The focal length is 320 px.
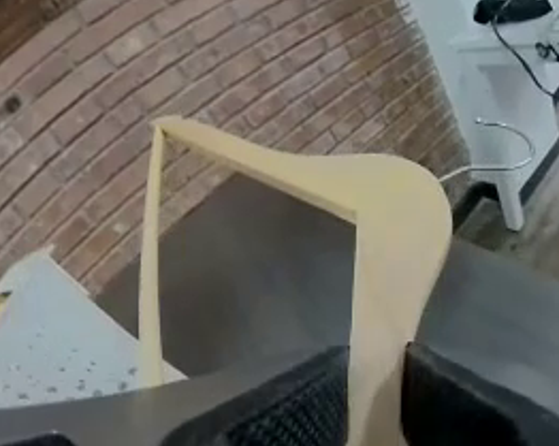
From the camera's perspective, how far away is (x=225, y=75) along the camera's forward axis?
75.9 cm

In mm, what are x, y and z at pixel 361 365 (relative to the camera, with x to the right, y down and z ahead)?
(28, 53, 113)

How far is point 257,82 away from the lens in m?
0.789

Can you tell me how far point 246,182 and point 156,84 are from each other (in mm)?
306

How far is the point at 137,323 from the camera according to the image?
22.57 inches

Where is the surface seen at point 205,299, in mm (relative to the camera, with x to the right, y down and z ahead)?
(-110, 112, 491)

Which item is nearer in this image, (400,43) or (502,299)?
(502,299)

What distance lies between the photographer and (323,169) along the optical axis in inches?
6.45

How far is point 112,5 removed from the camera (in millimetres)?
625

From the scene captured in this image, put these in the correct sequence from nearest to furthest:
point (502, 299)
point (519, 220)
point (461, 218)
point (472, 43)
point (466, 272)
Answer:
1. point (502, 299)
2. point (466, 272)
3. point (472, 43)
4. point (519, 220)
5. point (461, 218)

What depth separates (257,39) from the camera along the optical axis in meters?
0.753

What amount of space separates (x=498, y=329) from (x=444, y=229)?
13.9 centimetres

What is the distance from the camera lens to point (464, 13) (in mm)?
717

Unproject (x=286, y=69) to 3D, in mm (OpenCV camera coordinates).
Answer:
(5, -399, 801)

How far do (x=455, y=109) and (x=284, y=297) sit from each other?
40.82 inches

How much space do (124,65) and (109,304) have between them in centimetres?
51.6

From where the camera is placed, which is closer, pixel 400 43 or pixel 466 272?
pixel 466 272

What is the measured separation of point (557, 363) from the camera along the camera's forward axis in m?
0.153

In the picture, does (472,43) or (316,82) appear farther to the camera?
(316,82)

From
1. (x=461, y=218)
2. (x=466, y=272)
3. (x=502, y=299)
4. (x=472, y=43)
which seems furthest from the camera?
(x=461, y=218)

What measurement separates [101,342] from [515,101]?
1.231 meters

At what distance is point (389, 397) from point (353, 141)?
2.956 feet

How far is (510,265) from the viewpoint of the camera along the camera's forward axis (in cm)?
22.2
